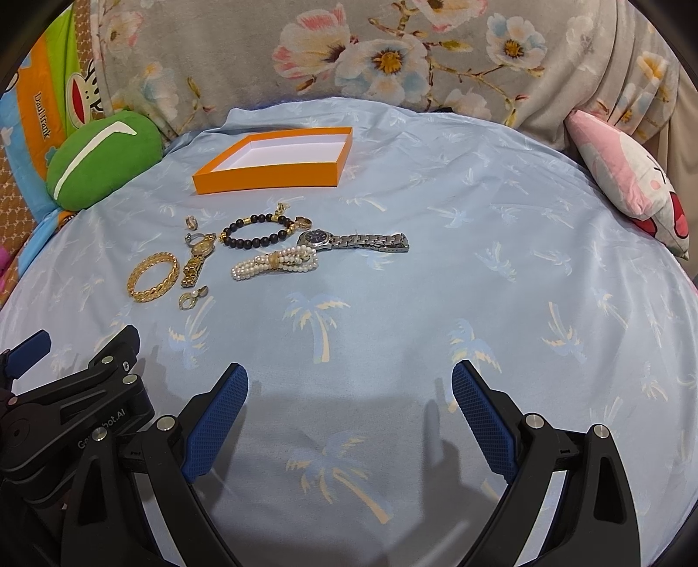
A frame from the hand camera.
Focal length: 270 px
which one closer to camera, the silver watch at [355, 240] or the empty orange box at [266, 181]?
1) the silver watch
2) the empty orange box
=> 1
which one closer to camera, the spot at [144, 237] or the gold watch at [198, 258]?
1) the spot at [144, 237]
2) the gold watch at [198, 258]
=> 2
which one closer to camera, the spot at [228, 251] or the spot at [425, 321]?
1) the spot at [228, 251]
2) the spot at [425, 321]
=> 2
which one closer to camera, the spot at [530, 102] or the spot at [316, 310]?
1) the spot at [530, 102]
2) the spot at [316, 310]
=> 2
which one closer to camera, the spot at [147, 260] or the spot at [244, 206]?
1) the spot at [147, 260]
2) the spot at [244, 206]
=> 1
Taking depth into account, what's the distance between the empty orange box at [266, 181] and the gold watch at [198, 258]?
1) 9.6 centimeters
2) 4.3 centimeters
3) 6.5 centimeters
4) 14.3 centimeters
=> 4
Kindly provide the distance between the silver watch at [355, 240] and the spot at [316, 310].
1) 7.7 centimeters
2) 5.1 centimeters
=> 1
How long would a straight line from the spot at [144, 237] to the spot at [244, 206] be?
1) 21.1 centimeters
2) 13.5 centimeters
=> 2
